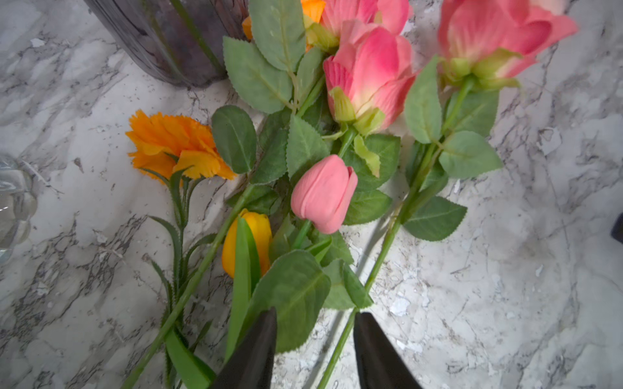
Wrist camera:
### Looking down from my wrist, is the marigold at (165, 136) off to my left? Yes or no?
yes

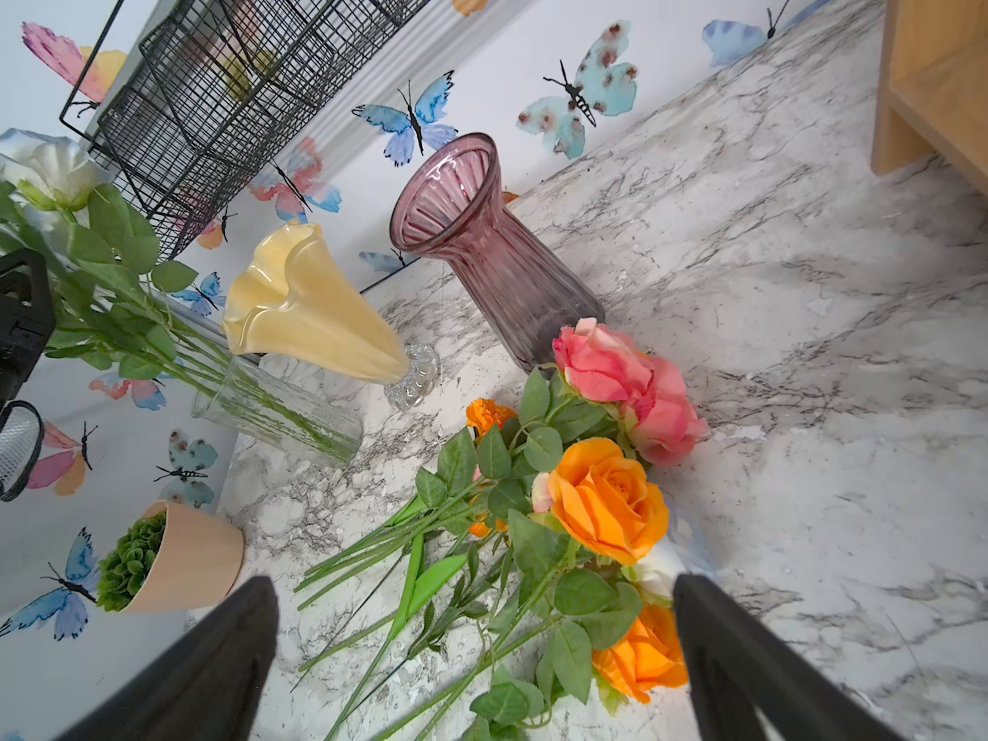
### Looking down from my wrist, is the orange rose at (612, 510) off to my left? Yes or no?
no

